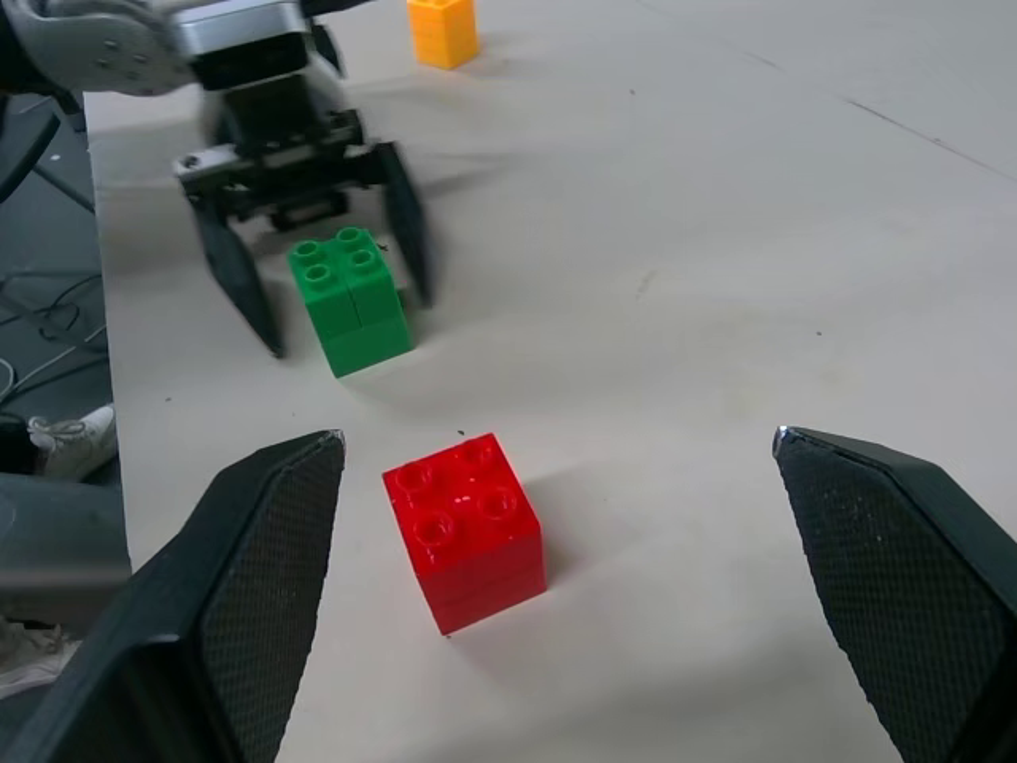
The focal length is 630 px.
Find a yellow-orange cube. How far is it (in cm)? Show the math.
Location: (456, 46)
Endpoints: (413, 34), (475, 34)
Size in pixels = 475 - 413 = 62 px
Physical size ≈ 4.0 cm
Distance from the camera = focal length × physical size / size in pixels = 630 × 4.0 / 62 = 40.6 cm
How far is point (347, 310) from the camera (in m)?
0.21
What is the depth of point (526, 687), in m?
0.15
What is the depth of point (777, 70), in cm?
37.3
